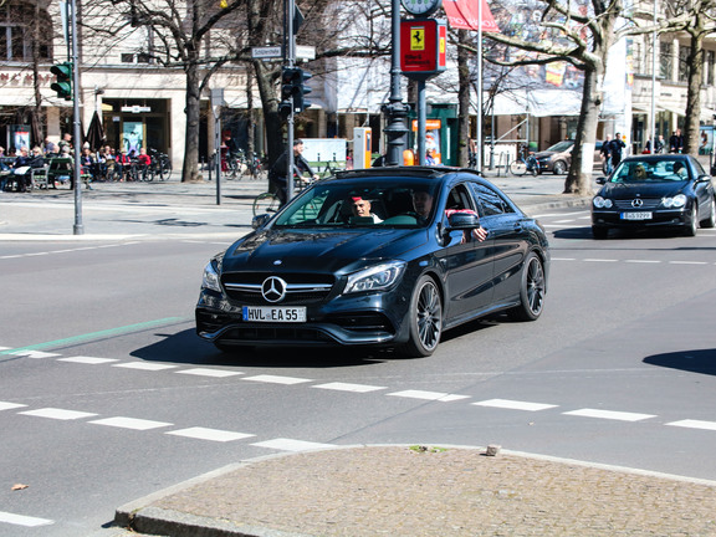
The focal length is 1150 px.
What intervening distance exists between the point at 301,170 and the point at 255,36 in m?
6.89

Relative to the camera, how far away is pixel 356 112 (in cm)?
5800

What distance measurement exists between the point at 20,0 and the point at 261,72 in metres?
22.5

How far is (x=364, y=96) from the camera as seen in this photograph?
57539 millimetres

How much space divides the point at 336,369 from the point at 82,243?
1440cm

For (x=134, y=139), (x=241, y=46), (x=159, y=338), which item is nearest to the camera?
(x=159, y=338)

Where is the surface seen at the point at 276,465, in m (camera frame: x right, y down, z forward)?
(-0.41, 0.99, 5.77)

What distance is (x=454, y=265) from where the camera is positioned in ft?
32.6

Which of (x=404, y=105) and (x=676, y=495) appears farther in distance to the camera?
(x=404, y=105)

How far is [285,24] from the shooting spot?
24437 mm

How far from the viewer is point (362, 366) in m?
9.17

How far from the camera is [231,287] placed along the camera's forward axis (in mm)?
9090

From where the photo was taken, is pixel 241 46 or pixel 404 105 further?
pixel 241 46

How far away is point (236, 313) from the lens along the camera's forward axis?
9.02m

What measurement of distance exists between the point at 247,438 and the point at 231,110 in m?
54.5

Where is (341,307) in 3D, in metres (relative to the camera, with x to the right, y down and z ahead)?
(-0.13, 0.30, 8.80)

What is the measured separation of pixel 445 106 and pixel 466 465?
39.2m

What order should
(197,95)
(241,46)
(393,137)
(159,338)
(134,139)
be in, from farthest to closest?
(134,139)
(197,95)
(241,46)
(393,137)
(159,338)

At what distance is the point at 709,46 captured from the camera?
7910cm

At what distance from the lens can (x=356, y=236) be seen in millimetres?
9438

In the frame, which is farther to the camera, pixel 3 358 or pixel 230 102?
pixel 230 102

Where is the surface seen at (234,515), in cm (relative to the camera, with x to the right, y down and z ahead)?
(-52, 104, 486)

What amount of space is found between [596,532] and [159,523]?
1804mm
